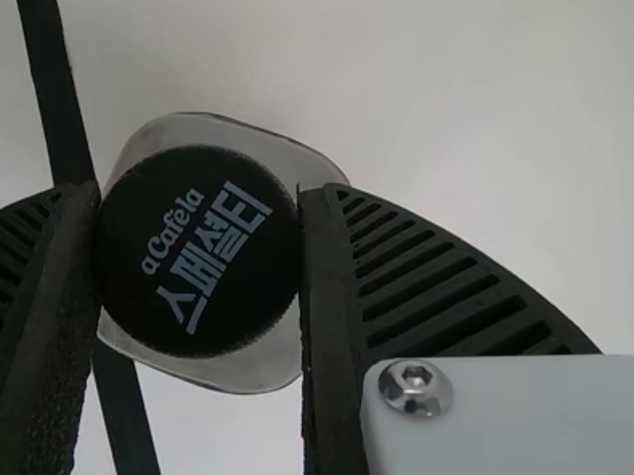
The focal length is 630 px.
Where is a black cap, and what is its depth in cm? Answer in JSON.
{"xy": [199, 231], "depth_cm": 10.9}
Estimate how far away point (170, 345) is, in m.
0.110
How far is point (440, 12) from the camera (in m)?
0.313
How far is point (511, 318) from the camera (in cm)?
8.0
